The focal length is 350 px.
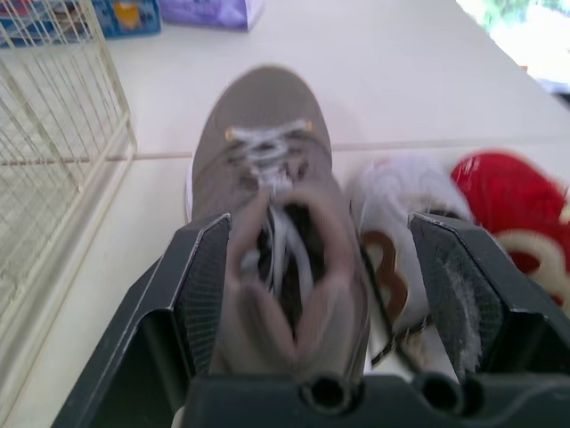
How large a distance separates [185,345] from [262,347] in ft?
0.107

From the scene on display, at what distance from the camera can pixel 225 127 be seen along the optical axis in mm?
202

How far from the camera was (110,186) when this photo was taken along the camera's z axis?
10.25 inches

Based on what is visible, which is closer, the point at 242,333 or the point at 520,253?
the point at 242,333

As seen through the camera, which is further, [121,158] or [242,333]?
[121,158]

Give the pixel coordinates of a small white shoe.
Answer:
[396, 223]

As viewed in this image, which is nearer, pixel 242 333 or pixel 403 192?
pixel 242 333

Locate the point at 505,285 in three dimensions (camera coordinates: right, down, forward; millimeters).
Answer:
(42, 14, 63)

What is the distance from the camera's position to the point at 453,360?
0.075 metres

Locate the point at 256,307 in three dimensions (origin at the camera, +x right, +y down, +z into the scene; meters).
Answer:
(-0.007, 0.027, 0.098)

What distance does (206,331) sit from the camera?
75 mm

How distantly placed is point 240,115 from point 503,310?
177 millimetres

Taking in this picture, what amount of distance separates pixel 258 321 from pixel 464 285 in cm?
5.3

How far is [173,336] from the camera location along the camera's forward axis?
63mm

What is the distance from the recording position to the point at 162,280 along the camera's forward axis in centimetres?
6.7

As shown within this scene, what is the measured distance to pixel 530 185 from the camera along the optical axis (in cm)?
22.3

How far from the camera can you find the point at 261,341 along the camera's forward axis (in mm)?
93

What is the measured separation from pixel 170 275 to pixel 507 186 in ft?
0.761
